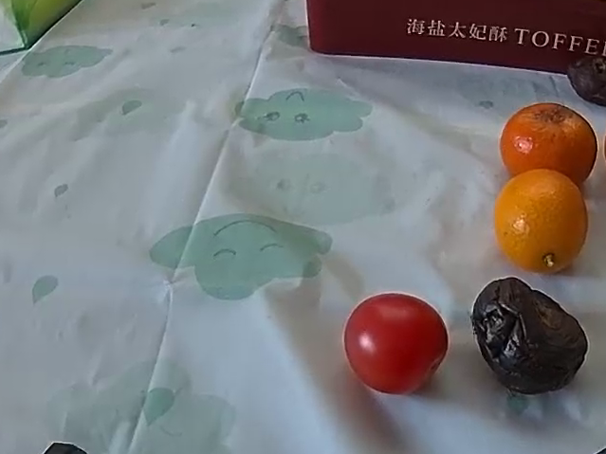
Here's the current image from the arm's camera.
To slide the wrinkled dark brown round fruit seen at (x=533, y=345) away from the red tomato seen at (x=395, y=336), which way should I push it, right or left, from the camera's view?
right
Someone behind the camera has a finger on the wrinkled dark brown round fruit seen at (x=533, y=345). Should I tell them to slide it right or left to reach the red tomato seen at (x=395, y=336)?
left
